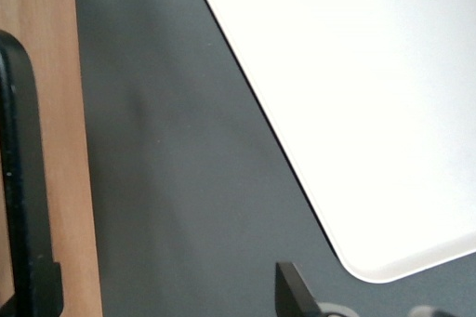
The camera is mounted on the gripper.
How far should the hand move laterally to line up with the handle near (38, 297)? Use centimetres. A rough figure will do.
For the handle near (38, 297): 4 centimetres left.
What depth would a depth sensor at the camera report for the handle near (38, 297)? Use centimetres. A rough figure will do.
11 centimetres from the camera.
